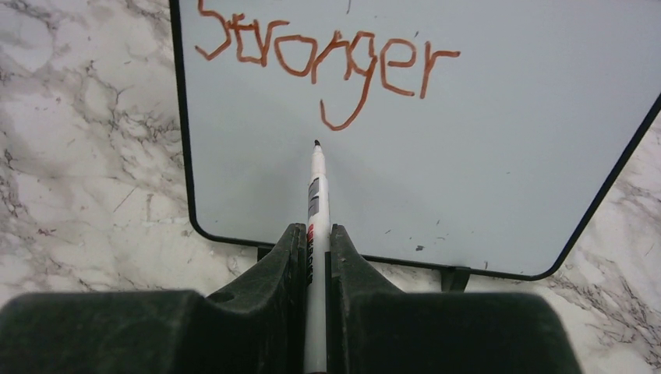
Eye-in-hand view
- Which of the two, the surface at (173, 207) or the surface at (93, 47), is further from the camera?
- the surface at (93, 47)
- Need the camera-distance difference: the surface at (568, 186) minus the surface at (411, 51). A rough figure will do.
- 0.04m
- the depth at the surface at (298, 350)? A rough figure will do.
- 0.10m
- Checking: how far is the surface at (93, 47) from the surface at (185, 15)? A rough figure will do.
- 0.25m
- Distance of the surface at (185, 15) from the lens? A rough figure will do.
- 0.19m
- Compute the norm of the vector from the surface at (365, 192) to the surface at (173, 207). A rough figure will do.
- 0.18m
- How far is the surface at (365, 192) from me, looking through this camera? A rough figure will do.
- 0.24m
